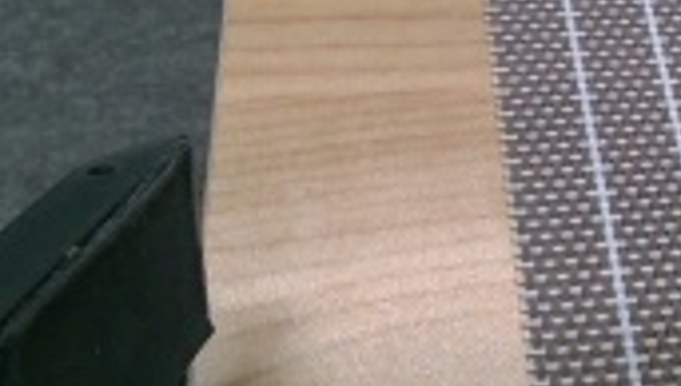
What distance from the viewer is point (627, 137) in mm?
120

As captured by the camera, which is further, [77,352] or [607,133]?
[607,133]

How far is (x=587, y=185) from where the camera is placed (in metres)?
0.118

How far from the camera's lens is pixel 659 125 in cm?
12.1

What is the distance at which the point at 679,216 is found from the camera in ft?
0.373

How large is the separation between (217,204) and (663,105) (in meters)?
0.066

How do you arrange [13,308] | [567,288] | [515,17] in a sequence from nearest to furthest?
1. [13,308]
2. [567,288]
3. [515,17]

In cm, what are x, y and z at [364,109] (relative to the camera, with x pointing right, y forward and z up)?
(0.4, 12.9, 1.2)

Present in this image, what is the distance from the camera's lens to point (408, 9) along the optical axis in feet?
0.446

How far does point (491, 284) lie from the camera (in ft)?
0.372

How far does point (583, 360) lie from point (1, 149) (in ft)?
3.043

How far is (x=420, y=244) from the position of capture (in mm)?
118

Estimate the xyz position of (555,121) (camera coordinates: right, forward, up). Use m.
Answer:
(0.032, 0.123, 0.010)

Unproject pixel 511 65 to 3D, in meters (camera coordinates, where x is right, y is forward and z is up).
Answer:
(0.026, 0.128, 0.019)

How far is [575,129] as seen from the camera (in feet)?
0.400

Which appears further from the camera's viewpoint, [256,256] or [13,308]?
[256,256]

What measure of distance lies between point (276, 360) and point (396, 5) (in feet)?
0.190

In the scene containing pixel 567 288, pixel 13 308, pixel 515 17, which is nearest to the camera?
pixel 13 308

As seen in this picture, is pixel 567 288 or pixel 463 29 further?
pixel 463 29

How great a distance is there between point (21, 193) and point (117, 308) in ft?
2.933

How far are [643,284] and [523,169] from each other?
23 millimetres

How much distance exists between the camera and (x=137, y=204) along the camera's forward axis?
0.275 feet
